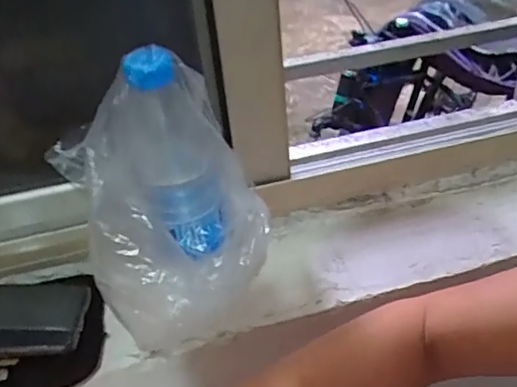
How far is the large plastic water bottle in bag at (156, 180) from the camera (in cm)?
40.0
